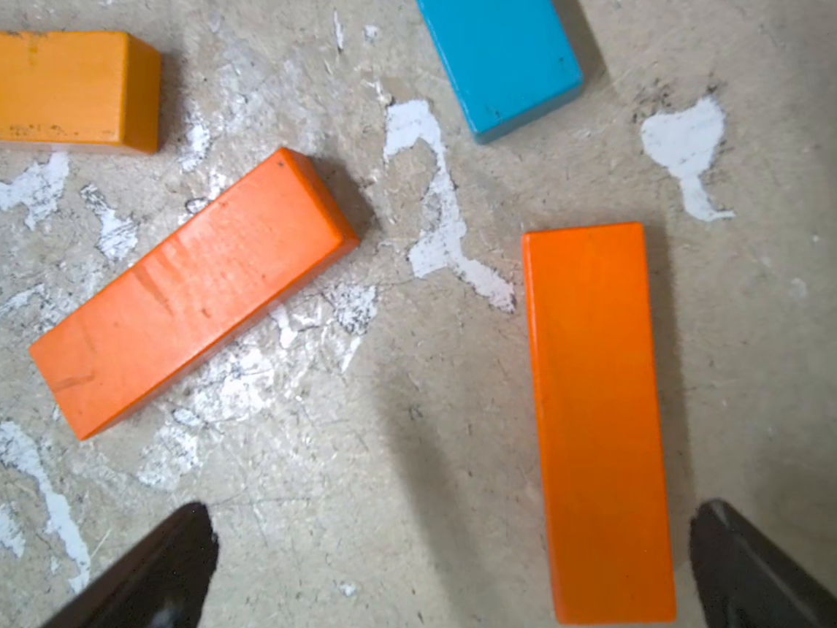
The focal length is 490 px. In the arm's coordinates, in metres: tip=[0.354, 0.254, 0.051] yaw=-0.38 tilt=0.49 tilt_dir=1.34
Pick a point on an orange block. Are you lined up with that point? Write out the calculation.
Orange block: pixel (597, 419)
Going straight down, the gripper lands at: (463, 449)
Error right in the picture: about 0.033 m
Error up in the picture: about 0.014 m
Picture right, in the arm's axes = (cos(yaw), sin(yaw)) = (cos(-0.38), sin(-0.38)) = (0.929, -0.371)
Picture up, in the arm's axes = (-sin(yaw), cos(yaw)) = (0.371, 0.929)
Move = error right * picture right + error up * picture up = 0.033 * (0.929, -0.371) + 0.014 * (0.371, 0.929) = (0.036, 0.001) m
Target = tip + move = (0.354, 0.254) + (0.036, 0.001) = (0.390, 0.255) m
Distance to move = sqrt(0.036^2 + 0.001^2) = 0.036 m
Lined up (within 0.02 m)? 0.036 >= 0.02, so no
